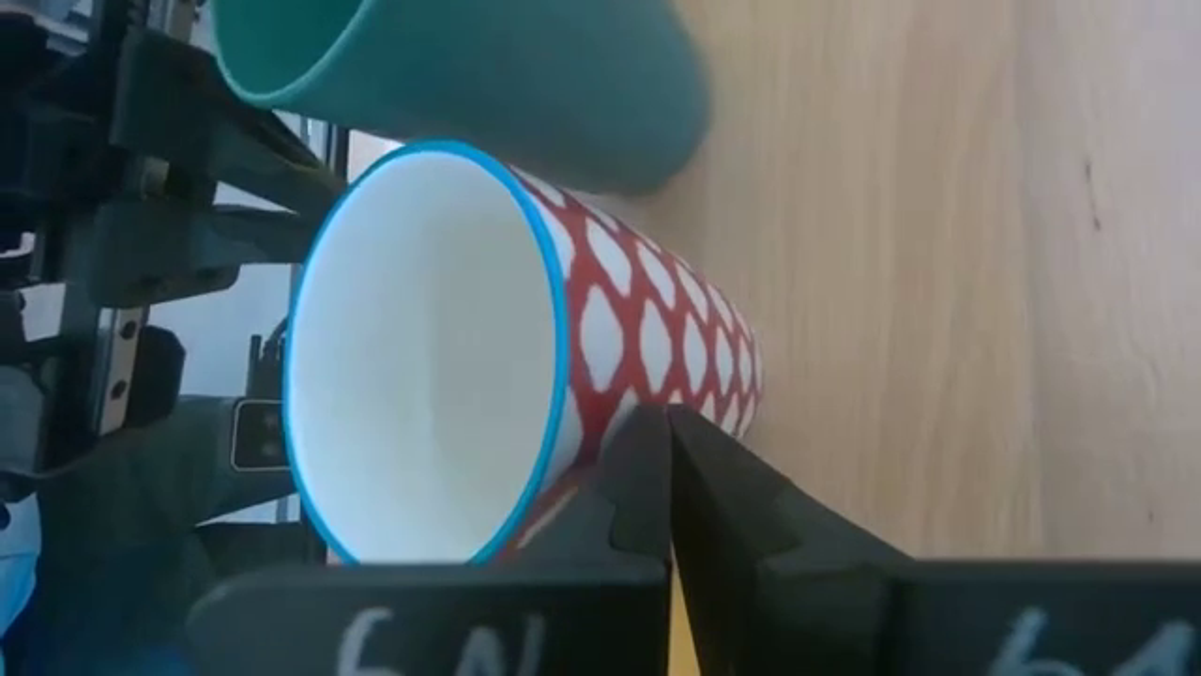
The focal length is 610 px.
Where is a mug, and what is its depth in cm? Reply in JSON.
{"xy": [456, 245], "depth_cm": 13.6}
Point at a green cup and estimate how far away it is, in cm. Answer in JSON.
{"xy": [560, 81], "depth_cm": 14.3}
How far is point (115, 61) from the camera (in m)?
0.149
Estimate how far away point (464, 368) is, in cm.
14.8
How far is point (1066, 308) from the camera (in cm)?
17.3
